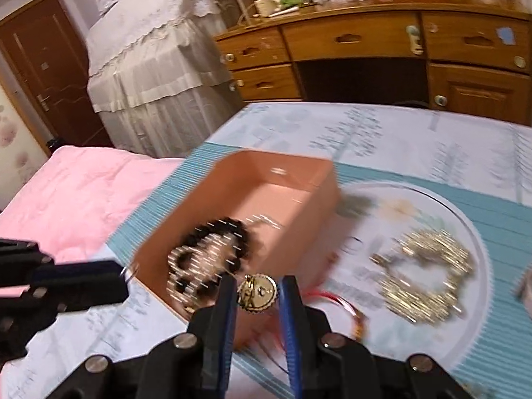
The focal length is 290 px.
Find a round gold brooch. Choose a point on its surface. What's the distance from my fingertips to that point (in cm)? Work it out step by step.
Where the fingertips would meet: at (259, 288), depth ≈ 12.9 cm
Round gold brooch: at (256, 292), depth ≈ 12.4 cm
Forward = object depth − fingertip depth = 12.4 − 12.9 = -0.5 cm
Right of the fingertips ≈ -0.1 cm
Down from the fingertips ≈ 0.0 cm
Straight-line distance = √(forward² + right² + down²) = √((-0.5)² + (-0.1)² + 0.0²) = 0.5 cm
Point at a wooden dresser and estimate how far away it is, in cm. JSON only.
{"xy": [379, 54], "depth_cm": 76.5}
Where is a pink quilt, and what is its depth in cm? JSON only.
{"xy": [64, 189], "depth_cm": 102.9}
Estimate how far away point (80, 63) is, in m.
2.66
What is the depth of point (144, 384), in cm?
5.9
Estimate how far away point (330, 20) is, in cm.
77.7
